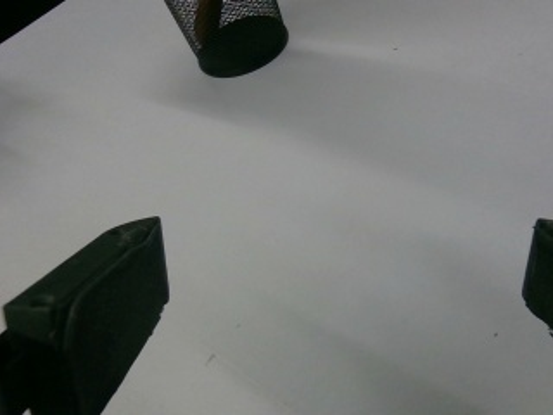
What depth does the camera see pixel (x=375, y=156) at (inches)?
8.5in from the camera.
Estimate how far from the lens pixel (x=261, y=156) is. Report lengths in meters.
That's 0.246m.
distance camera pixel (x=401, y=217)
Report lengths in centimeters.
18.8cm, roughly.
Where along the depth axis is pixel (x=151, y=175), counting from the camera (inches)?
10.6in, roughly.
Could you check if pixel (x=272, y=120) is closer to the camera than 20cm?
No.
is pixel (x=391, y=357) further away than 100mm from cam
Yes.
